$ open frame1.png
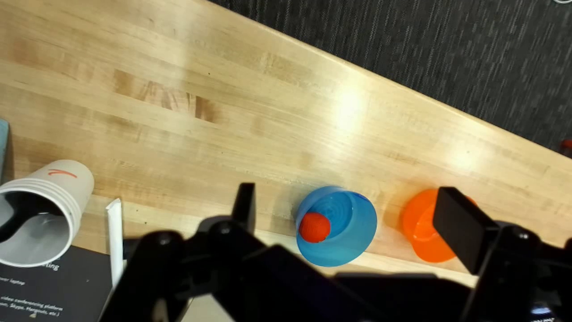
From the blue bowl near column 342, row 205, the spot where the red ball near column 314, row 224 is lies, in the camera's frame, 46 millimeters to the left, 20 millimeters down and 46 millimeters back.
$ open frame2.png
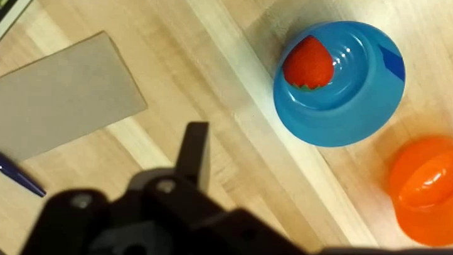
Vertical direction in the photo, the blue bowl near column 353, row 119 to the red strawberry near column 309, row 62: up.
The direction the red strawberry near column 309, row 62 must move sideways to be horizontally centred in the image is left.
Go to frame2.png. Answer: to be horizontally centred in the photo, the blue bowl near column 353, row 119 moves left.
